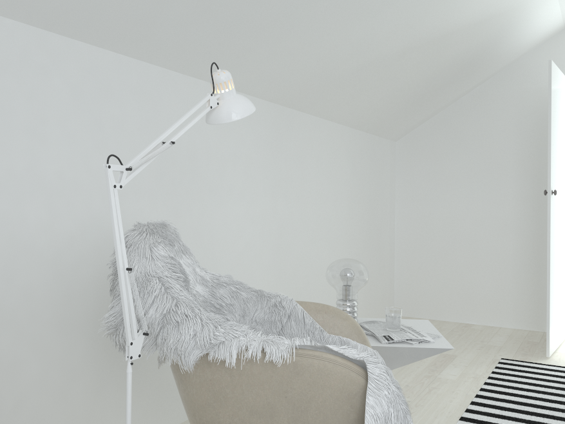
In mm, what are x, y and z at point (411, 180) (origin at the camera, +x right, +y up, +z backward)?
(1195, 289, -5300)

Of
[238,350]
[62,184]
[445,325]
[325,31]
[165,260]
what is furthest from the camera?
[445,325]

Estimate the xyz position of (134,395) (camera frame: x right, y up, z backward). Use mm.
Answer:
(-621, -770, -2394)

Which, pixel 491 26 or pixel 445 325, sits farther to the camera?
pixel 445 325

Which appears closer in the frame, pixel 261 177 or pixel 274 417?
pixel 274 417

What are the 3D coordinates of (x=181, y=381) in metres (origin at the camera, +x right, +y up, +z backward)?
(-0.27, -0.45, -1.52)

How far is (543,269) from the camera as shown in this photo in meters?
4.77

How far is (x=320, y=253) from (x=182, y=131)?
107 inches

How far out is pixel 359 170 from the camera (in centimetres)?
459

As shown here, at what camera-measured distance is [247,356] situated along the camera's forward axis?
1334 millimetres

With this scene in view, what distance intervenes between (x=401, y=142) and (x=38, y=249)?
13.1 ft

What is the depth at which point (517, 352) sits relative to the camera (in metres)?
4.09

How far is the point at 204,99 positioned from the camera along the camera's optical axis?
55.7 inches

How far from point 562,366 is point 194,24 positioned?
3.12 m

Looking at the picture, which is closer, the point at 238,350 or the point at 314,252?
the point at 238,350

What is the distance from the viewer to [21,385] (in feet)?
6.30

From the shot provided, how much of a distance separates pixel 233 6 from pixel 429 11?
1403 millimetres

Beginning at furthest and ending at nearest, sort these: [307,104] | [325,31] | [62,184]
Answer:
[307,104]
[325,31]
[62,184]

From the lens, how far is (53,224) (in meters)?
2.02

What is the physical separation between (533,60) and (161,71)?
355 centimetres

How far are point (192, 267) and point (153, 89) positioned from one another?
0.97 metres

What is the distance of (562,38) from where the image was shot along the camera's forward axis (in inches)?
185

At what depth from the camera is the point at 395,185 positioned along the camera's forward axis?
5.38m
